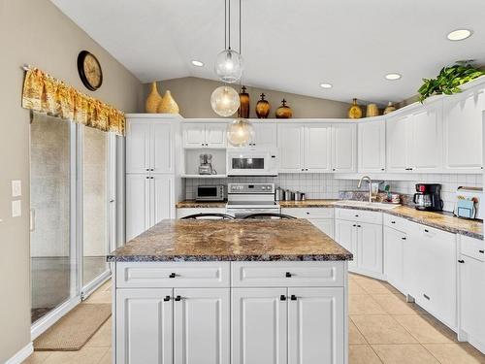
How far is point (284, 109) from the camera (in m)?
5.016
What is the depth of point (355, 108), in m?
4.906
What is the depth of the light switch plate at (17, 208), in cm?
239.6
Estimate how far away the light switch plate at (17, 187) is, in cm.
239.2
